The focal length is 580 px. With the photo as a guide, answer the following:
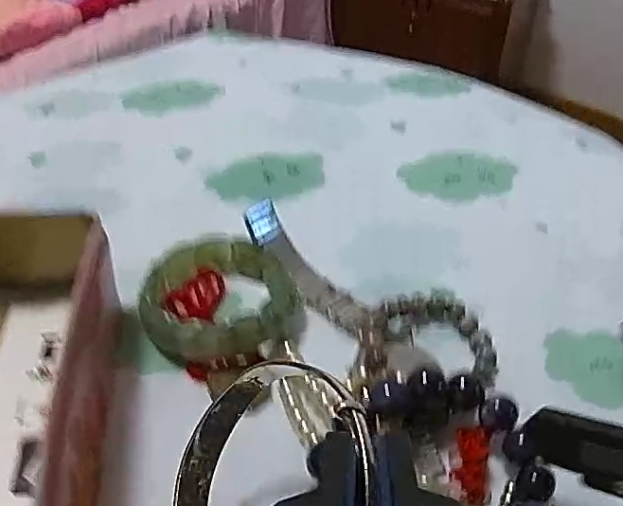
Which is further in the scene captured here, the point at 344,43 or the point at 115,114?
the point at 344,43

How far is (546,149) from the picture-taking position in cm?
34.3

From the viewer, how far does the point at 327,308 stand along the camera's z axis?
237 mm

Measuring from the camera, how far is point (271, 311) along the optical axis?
0.704ft

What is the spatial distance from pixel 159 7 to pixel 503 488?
46.34 inches

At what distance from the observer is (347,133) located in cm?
35.0

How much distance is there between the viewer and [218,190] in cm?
30.1

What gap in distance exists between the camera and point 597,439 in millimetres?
133

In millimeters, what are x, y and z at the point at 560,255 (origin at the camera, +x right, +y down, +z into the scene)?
(122, 0, 268)

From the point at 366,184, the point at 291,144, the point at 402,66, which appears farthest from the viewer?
the point at 402,66

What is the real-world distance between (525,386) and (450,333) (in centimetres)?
3.8

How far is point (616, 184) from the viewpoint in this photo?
31.7 centimetres

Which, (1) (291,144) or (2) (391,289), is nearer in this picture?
(2) (391,289)

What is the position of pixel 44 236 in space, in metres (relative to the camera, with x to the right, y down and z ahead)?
(-0.106, -0.008, 0.216)

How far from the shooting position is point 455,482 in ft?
0.555

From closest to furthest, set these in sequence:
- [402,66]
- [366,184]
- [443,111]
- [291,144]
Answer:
[366,184] → [291,144] → [443,111] → [402,66]

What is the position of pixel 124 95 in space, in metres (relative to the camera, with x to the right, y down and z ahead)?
(-0.130, -0.110, 0.379)

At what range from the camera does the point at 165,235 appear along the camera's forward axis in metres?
0.272

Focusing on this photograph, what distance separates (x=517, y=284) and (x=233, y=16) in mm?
1172

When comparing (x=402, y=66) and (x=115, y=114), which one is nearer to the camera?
(x=115, y=114)

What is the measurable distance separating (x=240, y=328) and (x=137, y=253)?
0.082 m

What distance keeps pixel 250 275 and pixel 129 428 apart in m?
0.088

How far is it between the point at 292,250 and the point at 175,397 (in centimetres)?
8.7
